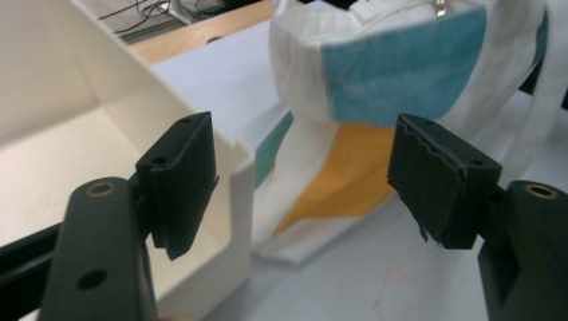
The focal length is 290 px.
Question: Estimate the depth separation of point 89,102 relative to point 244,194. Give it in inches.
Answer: 7.4 inches

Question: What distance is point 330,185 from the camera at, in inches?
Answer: 8.9 inches

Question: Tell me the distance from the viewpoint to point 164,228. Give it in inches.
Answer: 3.2 inches

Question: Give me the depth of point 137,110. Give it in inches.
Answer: 9.2 inches

